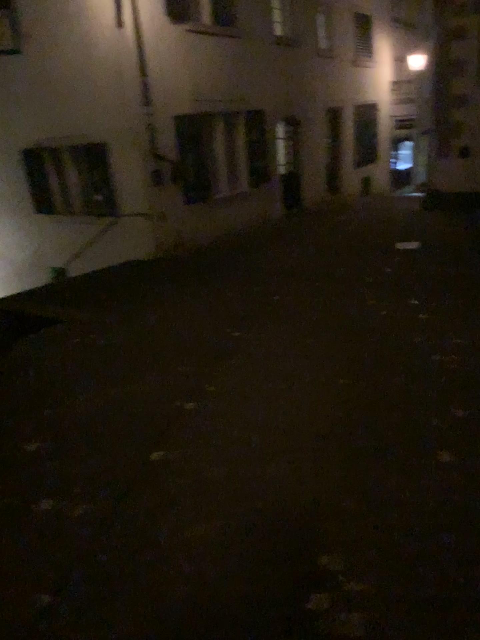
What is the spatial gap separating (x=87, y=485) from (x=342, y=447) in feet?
4.83

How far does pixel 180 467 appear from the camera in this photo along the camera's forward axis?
3.09 metres

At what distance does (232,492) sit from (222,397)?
4.44ft

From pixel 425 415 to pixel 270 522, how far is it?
1391 millimetres

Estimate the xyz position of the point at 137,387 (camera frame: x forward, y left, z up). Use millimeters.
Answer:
(4430, 848, -623)

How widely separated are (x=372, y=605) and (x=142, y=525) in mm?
1152

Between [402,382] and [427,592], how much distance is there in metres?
2.08

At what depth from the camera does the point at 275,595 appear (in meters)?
2.02

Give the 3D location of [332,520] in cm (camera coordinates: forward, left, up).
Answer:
(243, -43, -95)

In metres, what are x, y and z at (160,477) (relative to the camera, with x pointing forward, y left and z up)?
(3.00, 0.45, -0.93)

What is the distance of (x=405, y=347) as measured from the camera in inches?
182

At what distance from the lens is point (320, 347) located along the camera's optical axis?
194 inches

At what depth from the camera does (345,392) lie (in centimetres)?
387

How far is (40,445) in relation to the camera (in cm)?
348

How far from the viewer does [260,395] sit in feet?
13.3

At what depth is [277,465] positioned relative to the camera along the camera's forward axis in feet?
9.82

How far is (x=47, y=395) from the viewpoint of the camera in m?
4.34

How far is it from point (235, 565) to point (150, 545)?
0.44 metres
